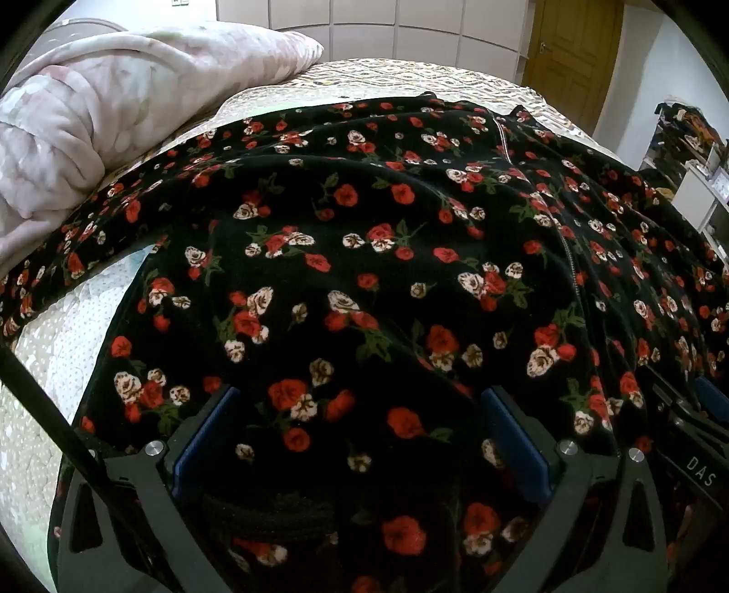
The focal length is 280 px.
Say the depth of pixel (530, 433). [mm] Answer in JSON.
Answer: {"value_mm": 68}
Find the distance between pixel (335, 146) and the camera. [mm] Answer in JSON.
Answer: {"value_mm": 193}
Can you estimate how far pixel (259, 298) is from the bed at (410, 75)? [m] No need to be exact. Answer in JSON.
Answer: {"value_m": 0.88}
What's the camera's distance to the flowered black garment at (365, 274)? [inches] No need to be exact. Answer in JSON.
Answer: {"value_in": 5}
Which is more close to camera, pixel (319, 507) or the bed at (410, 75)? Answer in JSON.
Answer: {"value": "pixel (319, 507)"}
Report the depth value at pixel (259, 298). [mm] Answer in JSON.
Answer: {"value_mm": 123}
